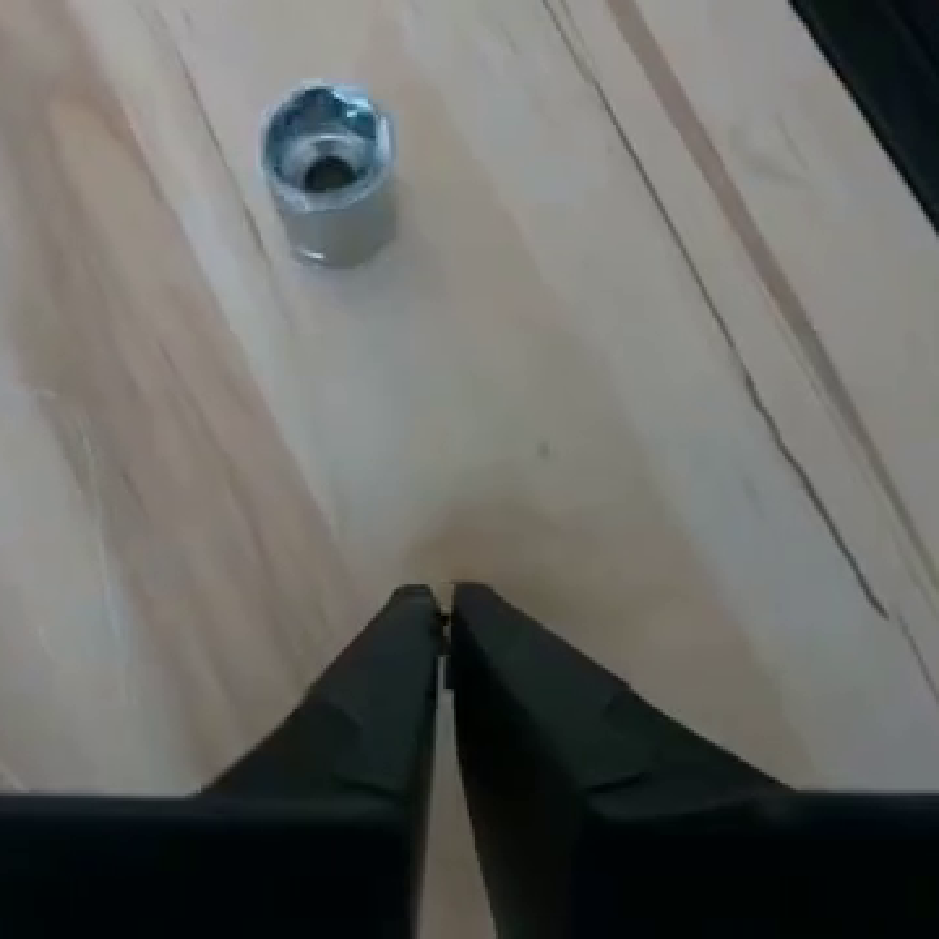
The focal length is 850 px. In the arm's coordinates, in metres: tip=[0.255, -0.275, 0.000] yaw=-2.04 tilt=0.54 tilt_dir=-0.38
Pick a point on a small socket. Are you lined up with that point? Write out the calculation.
Small socket: at (329, 144)
Spot straight below the gripper: (450, 624)
Error right in the picture ≈ -0.016 m
Error up in the picture ≈ 0.064 m
Picture right, in the arm's axes = (cos(yaw), sin(yaw)) = (cos(-2.04), sin(-2.04)) = (-0.452, -0.892)
Picture up, in the arm's axes = (-sin(yaw), cos(yaw)) = (0.892, -0.452)
Move = error right · picture right + error up · picture up = -0.016 · (-0.452, -0.892) + 0.064 · (0.892, -0.452) = (0.064, -0.015) m
Goal = tip + move = (0.255, -0.275) + (0.064, -0.015) = (0.319, -0.290) m
Length of the move = √(0.064² + (-0.015)²) = 0.066 m
Lined up (within 0.02 m)? 0.066 ≥ 0.02, so no
